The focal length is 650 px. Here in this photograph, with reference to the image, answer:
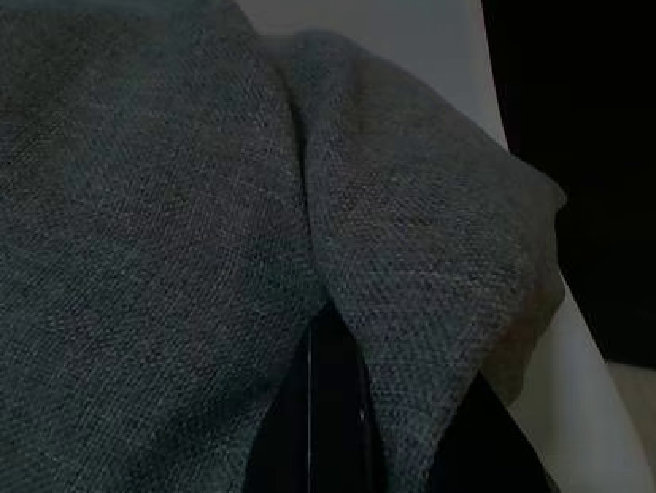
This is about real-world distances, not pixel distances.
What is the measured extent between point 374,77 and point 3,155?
74mm

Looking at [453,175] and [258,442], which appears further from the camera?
[453,175]

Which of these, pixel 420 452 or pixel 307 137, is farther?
pixel 307 137

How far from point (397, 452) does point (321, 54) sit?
89 mm

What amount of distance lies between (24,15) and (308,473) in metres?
0.115

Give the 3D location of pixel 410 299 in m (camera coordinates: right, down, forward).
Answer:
(0.011, 0.007, 0.085)

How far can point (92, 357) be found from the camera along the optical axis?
3.62 inches

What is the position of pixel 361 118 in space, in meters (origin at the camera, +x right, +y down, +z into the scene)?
(0.006, -0.023, 0.117)

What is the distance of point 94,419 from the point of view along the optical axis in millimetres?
87

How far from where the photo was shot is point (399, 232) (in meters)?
0.093

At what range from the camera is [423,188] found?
0.325 ft

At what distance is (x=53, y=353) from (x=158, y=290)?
18mm

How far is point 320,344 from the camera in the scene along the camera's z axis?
8.7 centimetres

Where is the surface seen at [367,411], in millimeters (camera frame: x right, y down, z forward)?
(5, 19, 77)

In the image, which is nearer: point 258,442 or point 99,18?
point 258,442

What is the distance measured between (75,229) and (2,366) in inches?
0.95

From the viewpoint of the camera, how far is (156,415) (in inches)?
3.53

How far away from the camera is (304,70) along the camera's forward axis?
13.0 centimetres

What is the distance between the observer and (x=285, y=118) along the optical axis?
117mm

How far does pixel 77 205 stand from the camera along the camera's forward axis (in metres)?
0.107
